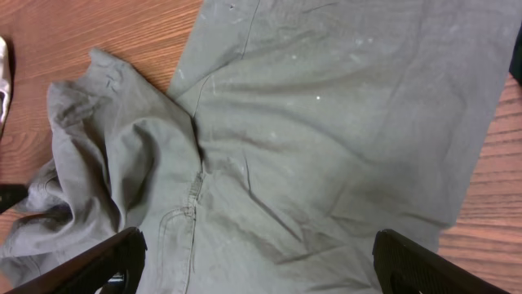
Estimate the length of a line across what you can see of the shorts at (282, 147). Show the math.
Real span ≈ 40.0 cm
Endpoints: (52, 147), (481, 147)
Span in pixels = 481 - 52 = 429 px
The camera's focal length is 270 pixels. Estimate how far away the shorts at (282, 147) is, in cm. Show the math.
Depth = focal length × real span / span in pixels = 270 × 40.0 / 429 = 25.2 cm
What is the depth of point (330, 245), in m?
0.25
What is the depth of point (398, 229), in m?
0.23
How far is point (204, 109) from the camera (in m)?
0.31
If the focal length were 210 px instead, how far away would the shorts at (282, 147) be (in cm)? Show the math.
Depth = focal length × real span / span in pixels = 210 × 40.0 / 429 = 19.6 cm
